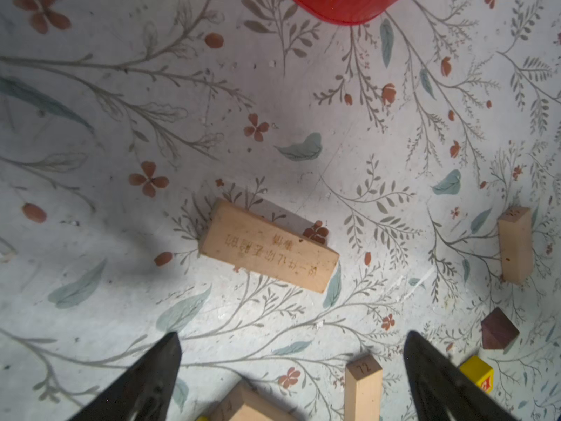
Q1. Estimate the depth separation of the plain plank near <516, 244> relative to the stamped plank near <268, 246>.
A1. 9.0 cm.

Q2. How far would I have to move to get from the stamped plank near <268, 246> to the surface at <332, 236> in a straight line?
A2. 5.0 cm.

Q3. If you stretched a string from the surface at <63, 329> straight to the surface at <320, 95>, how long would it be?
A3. 16.2 cm.

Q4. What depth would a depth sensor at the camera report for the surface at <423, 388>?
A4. 8.0 cm.

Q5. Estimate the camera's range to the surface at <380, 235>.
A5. 16.7 cm.

